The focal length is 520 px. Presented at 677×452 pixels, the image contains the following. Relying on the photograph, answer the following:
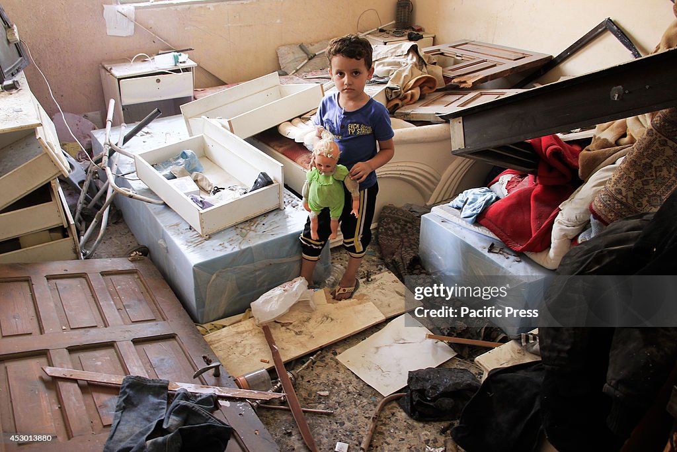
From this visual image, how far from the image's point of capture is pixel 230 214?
2.58m

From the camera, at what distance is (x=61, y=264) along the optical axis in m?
2.55

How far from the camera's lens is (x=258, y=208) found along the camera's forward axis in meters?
2.69

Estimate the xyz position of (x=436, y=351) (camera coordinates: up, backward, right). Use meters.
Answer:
(-0.60, -2.49, 0.47)

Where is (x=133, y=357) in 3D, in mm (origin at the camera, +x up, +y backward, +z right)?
(-532, -2121, -832)

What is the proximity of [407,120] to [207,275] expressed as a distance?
1823 millimetres

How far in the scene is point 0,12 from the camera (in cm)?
301

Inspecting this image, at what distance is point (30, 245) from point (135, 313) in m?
0.77

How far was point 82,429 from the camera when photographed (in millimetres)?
1743

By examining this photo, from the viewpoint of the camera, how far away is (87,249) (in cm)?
298

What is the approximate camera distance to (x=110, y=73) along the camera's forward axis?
3736 mm

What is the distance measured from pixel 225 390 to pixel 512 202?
162cm

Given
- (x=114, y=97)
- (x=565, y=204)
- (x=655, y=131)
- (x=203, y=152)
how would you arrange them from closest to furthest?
(x=655, y=131), (x=565, y=204), (x=203, y=152), (x=114, y=97)

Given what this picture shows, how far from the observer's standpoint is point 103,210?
2891 millimetres

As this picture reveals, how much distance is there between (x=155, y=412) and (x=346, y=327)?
1.05 metres

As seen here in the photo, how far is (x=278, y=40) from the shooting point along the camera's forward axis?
4.60 metres

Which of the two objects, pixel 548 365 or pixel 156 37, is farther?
pixel 156 37

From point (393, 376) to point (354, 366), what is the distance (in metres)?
0.19

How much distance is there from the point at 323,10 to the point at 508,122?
3237 mm

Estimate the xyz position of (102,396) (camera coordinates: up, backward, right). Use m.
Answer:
(-0.62, -1.89, -0.85)

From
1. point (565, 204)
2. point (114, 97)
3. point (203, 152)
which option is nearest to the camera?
point (565, 204)

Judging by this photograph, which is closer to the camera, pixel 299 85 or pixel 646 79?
pixel 646 79
